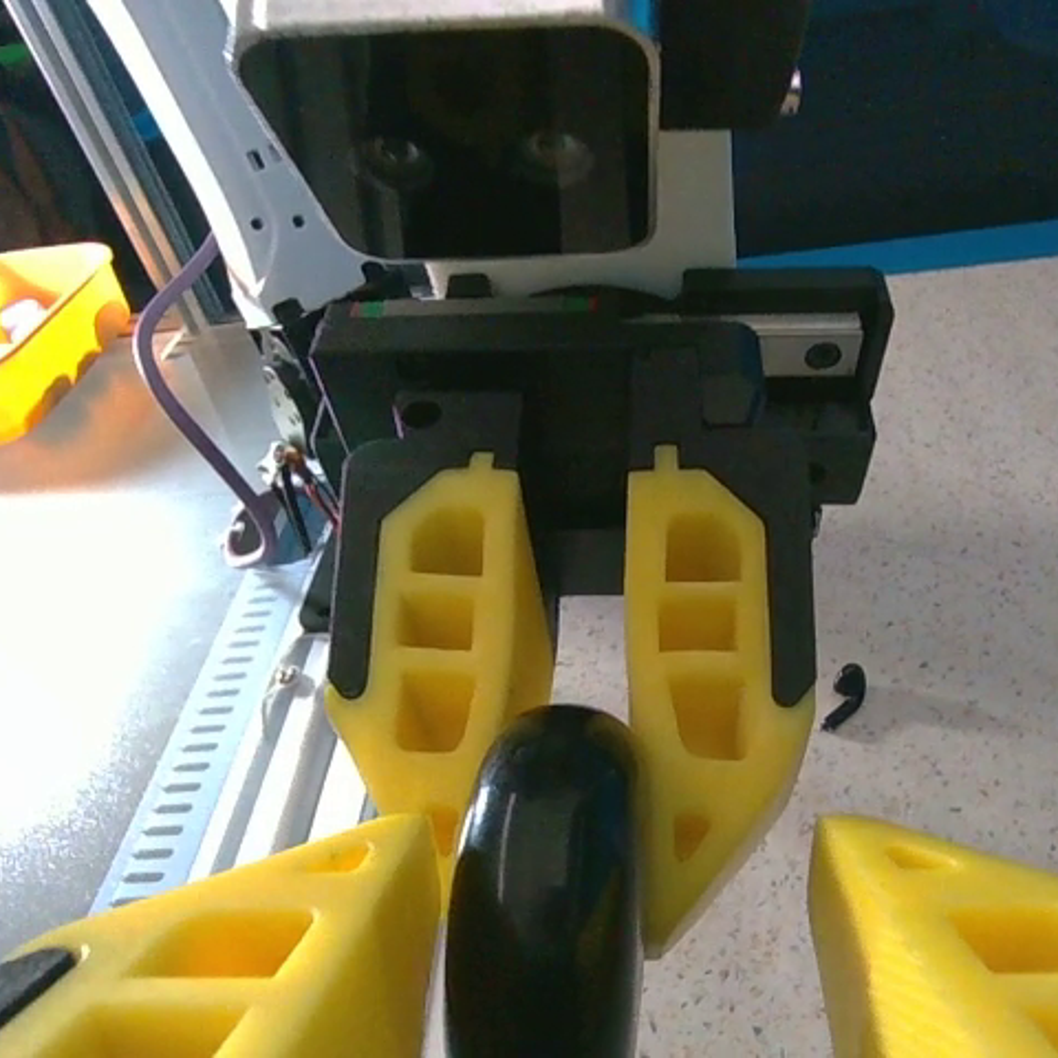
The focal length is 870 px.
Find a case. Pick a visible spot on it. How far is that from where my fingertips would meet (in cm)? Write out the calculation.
Where the fingertips would meet: pixel (622, 858), depth ≈ 9.3 cm
Case: pixel (543, 880), depth ≈ 8.3 cm
Ahead = object depth − fingertip depth = 8.3 − 9.3 = -1.0 cm
Right of the fingertips ≈ -0.8 cm
Down from the fingertips ≈ -0.1 cm
Total distance = √(ahead² + right² + down²) = √((-1.0)² + (-0.8)² + (-0.1)²) = 1.3 cm
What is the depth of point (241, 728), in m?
0.421
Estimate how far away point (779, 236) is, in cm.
73.9
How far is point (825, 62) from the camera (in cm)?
64.7
